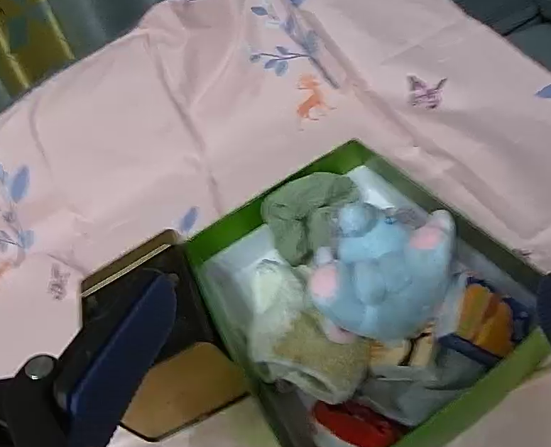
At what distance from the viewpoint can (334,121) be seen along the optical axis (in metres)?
0.572

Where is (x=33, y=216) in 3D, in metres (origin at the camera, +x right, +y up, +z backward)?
(-0.424, -0.005, -0.678)

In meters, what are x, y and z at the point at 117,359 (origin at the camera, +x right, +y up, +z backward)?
(-0.035, -0.030, -0.088)

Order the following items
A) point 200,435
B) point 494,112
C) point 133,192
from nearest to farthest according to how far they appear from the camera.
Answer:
point 200,435 → point 494,112 → point 133,192

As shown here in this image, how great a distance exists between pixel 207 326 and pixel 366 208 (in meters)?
0.144

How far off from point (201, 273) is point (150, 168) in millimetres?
315

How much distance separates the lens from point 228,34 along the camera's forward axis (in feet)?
2.066

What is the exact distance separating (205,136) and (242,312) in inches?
12.75

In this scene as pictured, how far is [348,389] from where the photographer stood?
26.3cm

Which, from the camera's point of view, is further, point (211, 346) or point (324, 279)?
point (211, 346)

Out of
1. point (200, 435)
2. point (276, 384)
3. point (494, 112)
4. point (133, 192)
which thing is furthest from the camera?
point (133, 192)

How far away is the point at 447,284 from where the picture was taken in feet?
0.871

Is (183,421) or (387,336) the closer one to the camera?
(387,336)

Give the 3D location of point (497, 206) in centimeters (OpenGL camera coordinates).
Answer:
(21.5, 1.2, -38.8)

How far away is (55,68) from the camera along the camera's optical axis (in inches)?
38.88

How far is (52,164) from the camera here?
2.146 feet

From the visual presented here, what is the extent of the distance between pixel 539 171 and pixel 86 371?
0.455m

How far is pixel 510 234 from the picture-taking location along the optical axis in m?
0.361

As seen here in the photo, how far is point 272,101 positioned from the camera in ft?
2.047

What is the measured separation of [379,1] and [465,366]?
0.536 m

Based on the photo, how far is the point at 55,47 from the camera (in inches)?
38.09

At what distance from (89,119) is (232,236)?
377 millimetres
